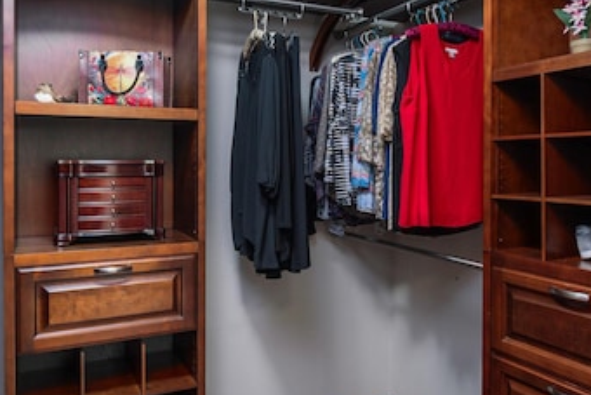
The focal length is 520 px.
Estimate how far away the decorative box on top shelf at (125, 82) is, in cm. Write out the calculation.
Endpoints: (78, 77), (171, 79)
Physical size ≈ 31.9 cm
Size in pixels = √((171 − 78)² + (79 − 77)²) = 93 px
Depth = focal length × physical size ÷ size in pixels = 520 × 31.9 ÷ 93 = 178.4 cm
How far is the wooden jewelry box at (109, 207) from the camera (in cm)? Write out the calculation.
Endpoints: (56, 202), (163, 202)
Physical size ≈ 36.8 cm
Size in pixels = 163 − 56 = 107 px
Depth = focal length × physical size ÷ size in pixels = 520 × 36.8 ÷ 107 = 178.8 cm
